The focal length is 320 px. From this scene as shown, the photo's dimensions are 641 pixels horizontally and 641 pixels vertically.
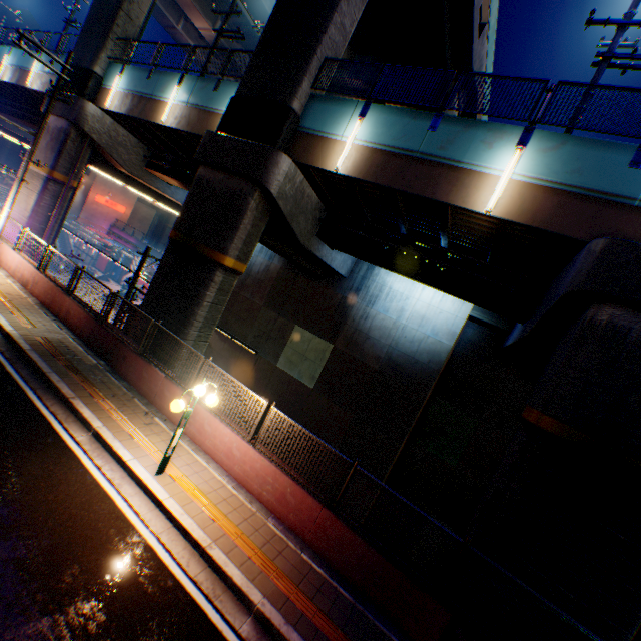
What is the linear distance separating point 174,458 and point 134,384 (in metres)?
3.51

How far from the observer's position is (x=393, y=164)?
10.2m

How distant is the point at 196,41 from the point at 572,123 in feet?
133

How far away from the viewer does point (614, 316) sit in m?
6.91

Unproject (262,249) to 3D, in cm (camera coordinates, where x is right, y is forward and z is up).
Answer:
(-411, 2286, 504)

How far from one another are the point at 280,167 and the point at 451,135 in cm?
562

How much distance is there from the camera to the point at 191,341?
40.3ft

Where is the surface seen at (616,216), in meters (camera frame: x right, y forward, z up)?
(7.13, 7.73, 2.50)

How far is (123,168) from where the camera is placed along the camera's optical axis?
65.2 ft

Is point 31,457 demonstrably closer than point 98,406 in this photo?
Yes

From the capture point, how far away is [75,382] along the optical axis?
9203 mm

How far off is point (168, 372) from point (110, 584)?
19.5 ft

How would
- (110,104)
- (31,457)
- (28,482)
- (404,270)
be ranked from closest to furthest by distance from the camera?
1. (28,482)
2. (31,457)
3. (404,270)
4. (110,104)

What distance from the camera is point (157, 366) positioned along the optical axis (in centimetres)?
998

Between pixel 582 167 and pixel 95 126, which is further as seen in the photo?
pixel 95 126

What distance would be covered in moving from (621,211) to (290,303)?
16.5 m

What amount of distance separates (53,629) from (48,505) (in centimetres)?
216

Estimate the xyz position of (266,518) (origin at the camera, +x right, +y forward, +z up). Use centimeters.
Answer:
(-127, 759, -468)

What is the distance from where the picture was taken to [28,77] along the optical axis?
21812mm

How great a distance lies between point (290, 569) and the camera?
6.54 m

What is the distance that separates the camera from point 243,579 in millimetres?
5867

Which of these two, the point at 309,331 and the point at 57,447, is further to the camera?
the point at 309,331

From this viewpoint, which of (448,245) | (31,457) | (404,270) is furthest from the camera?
(404,270)
